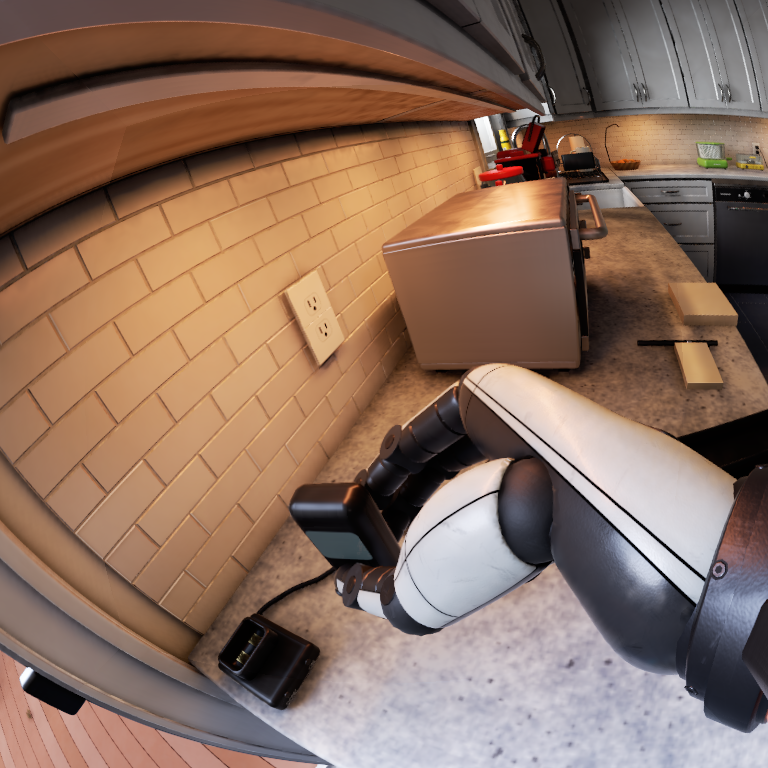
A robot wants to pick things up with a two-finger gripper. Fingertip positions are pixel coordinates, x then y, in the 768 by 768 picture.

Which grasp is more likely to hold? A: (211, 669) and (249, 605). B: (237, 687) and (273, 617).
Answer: B

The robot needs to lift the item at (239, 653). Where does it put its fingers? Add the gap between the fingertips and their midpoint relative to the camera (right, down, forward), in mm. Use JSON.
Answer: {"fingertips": [[243, 692], [284, 622]], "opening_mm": 90, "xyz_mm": [-119, 273, 298]}

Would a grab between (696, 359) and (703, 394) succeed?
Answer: No

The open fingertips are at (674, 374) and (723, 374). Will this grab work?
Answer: Yes

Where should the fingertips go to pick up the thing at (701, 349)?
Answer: [[674, 366], [717, 361]]

